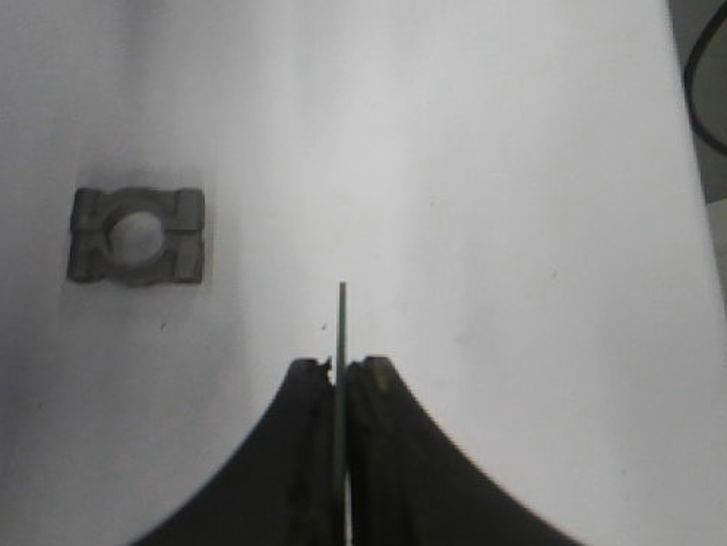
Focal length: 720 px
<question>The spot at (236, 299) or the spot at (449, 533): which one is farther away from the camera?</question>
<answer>The spot at (236, 299).</answer>
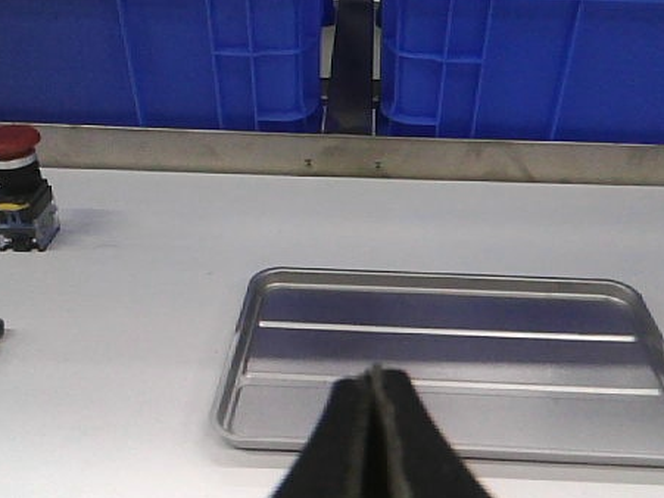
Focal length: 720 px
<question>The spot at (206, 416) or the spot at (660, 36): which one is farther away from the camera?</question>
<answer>The spot at (660, 36).</answer>
